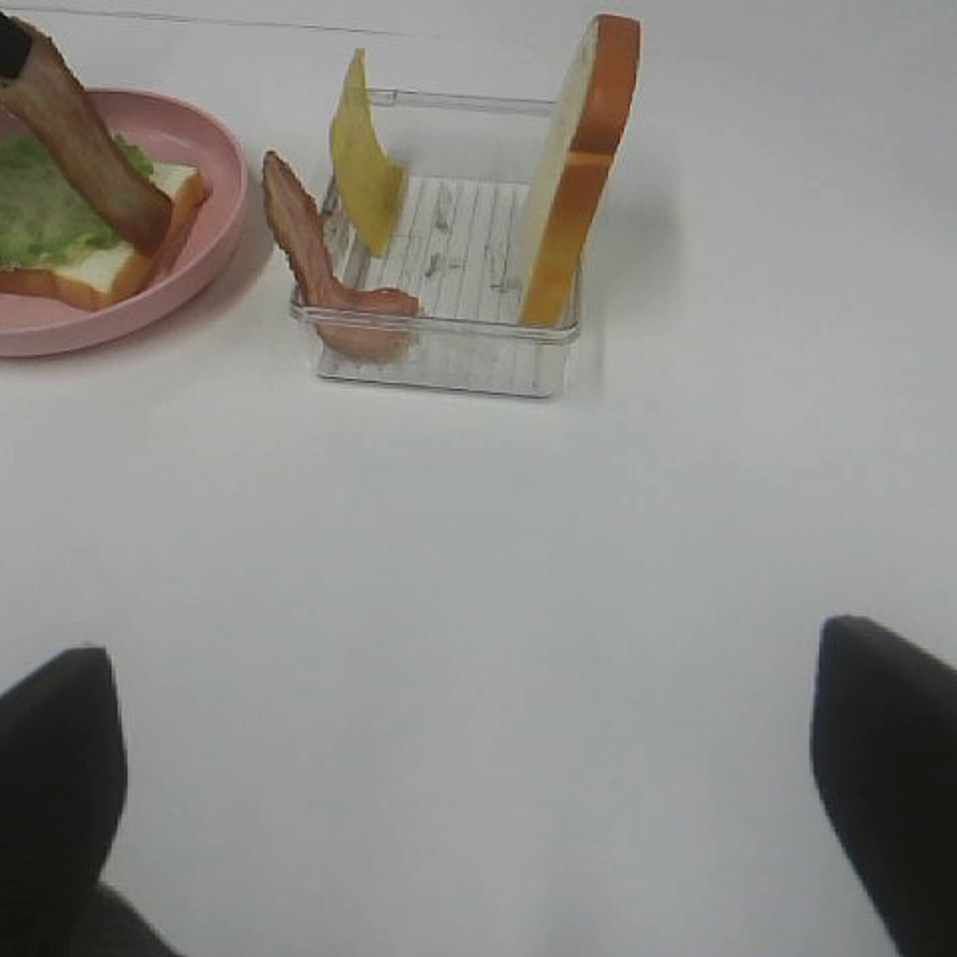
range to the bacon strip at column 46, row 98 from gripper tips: 42.0 cm
